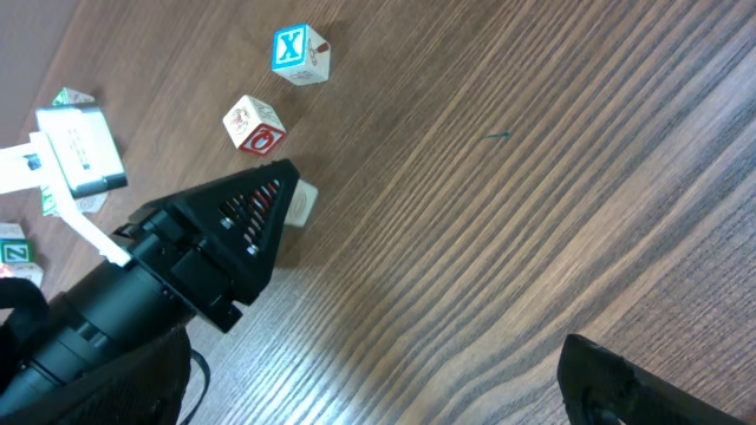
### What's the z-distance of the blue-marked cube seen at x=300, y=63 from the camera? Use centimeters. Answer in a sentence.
In camera coordinates, the blue-marked cube seen at x=300, y=63 has a depth of 26.0 cm.

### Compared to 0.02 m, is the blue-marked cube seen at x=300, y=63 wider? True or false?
true

